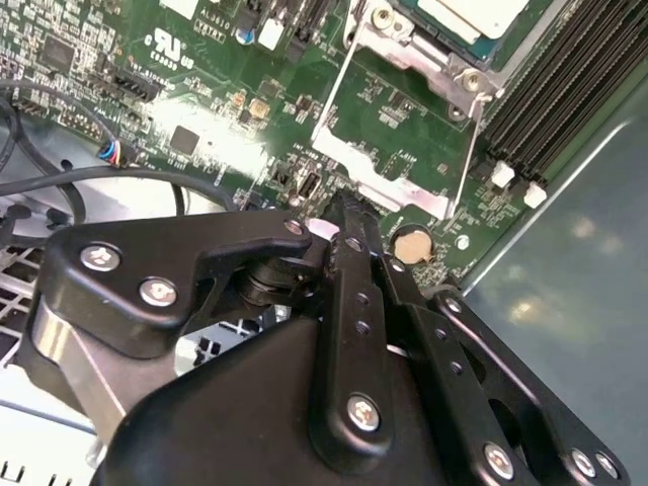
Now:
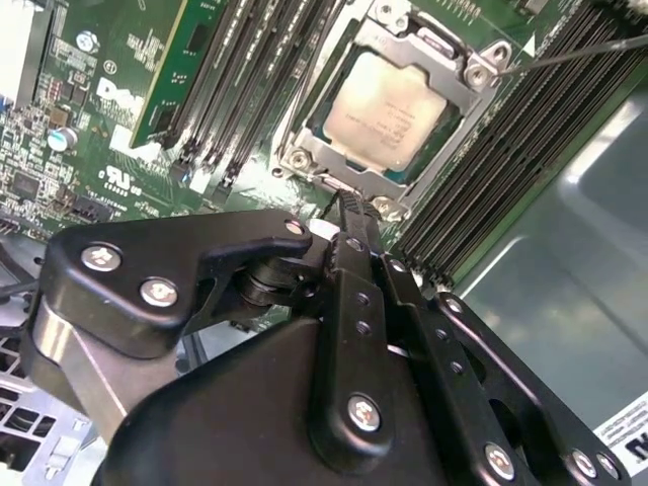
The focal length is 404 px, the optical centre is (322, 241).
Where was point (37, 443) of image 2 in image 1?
hidden
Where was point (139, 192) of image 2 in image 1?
[190, 65]
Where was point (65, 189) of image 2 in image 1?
[104, 60]
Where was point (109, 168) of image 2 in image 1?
[158, 32]
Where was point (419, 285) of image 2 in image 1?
[511, 177]
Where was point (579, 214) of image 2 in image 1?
out of view
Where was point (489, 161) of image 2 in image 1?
[598, 25]
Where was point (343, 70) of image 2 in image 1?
out of view
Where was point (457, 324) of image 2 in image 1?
on the gripper
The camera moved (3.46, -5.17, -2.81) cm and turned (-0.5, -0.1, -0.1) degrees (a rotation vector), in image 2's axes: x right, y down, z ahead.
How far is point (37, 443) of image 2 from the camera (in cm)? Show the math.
Match in image 1: hidden, so can't triangulate
Depth by eye: about 19.3 cm
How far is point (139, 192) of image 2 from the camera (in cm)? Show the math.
Match in image 1: (190, 65)
Lens distortion: small
Without the rotation = (190, 65) rotated by (0.5, 0.1, 0.1) degrees = (191, 61)
Parallax in y = 61 - 192 = -131 px
Pixels from centre = 61 - 241 = -180 px
Depth = (focal length * move down - pixels from centre * move ahead) / parallax = (404 * (-5.17) - (-180) * (-2.81)) / (-131) = (-2088.68 - 505.8) / (-131) = -2594.48 / (-131) = 19.8 cm
